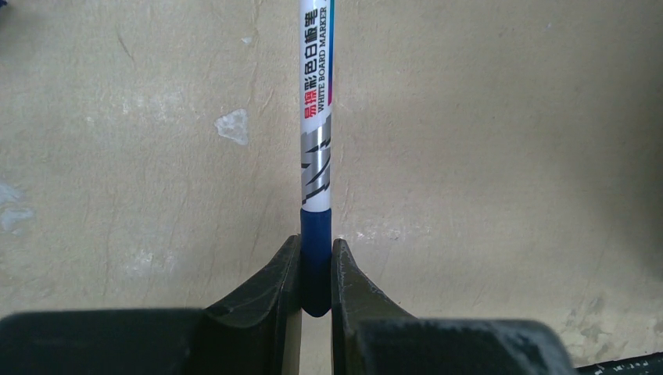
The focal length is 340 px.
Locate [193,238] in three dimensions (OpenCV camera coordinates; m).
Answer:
(-0.073, 0.025, 0.171)

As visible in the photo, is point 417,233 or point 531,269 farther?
point 531,269

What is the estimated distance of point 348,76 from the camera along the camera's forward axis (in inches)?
6.89

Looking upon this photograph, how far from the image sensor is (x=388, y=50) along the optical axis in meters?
0.178

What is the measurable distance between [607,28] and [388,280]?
0.681 feet

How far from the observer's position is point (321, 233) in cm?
11.6

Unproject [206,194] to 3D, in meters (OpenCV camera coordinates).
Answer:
(-0.066, 0.002, 0.169)

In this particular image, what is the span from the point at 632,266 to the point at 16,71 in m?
0.388

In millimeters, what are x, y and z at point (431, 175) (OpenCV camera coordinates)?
(56, -9, 196)

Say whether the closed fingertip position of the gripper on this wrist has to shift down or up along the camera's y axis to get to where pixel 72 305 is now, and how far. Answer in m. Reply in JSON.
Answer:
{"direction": "down", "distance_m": 0.033}

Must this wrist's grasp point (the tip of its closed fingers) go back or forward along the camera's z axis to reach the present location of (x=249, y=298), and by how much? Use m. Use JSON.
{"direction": "back", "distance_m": 0.066}

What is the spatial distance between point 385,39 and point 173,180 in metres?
0.130

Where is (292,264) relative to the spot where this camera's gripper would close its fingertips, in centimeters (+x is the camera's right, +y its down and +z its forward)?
(-0.6, 0.0, -3.9)

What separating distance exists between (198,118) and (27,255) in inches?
3.98

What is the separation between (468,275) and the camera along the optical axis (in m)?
0.215

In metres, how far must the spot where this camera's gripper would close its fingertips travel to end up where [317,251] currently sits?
0.031

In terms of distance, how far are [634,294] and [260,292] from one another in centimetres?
30.4

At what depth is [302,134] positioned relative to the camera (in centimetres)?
10.7

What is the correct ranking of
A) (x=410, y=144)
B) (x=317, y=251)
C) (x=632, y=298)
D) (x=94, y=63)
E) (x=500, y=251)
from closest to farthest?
(x=317, y=251), (x=94, y=63), (x=410, y=144), (x=500, y=251), (x=632, y=298)

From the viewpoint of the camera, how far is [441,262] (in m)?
0.208

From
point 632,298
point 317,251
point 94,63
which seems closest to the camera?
point 317,251

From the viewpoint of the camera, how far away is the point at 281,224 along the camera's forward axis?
18.1 cm

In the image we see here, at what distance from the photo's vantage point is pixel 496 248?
0.216 metres

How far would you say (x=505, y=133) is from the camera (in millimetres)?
203

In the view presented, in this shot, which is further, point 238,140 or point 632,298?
point 632,298

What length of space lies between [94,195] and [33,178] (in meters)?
0.025

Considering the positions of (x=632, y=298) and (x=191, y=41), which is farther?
(x=632, y=298)
